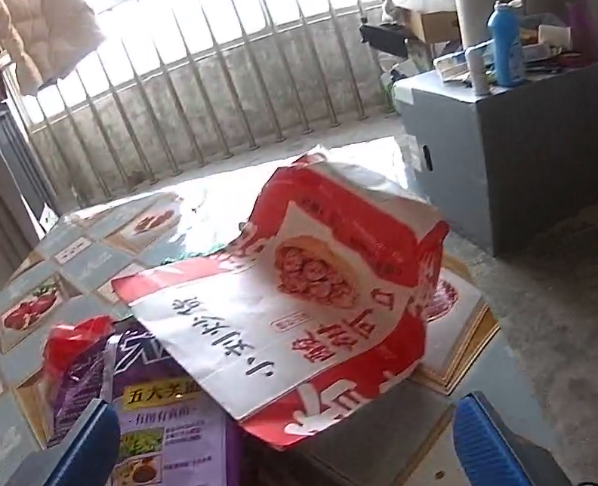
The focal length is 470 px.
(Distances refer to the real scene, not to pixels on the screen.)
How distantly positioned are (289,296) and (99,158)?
8.151 feet

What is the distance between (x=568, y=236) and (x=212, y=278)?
1079 millimetres

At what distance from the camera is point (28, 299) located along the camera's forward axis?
0.547 metres

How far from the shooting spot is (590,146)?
1.066m

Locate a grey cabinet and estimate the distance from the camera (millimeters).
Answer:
(538, 145), 1004 millimeters

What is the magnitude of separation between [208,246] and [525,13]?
4.177ft

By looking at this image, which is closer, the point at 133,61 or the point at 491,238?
the point at 491,238

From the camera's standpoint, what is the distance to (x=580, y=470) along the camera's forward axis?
576 mm

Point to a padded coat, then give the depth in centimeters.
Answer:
(17, 1), 155.7 centimeters

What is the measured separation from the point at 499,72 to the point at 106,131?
211.5 centimetres

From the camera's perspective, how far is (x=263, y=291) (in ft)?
1.022

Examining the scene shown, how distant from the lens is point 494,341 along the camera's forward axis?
0.929ft

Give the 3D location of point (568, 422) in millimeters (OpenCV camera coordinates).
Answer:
(467, 297, 658)

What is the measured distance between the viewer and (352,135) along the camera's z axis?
2.214m

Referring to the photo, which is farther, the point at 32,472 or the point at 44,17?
the point at 44,17

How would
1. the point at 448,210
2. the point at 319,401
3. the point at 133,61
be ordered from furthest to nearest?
the point at 133,61
the point at 448,210
the point at 319,401

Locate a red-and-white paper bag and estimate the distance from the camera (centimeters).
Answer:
[297,303], 30.4 centimeters

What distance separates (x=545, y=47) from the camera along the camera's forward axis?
1.011 m

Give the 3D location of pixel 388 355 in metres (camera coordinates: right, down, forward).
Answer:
(0.057, 0.071, 0.284)

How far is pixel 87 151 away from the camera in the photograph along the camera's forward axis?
2433 mm
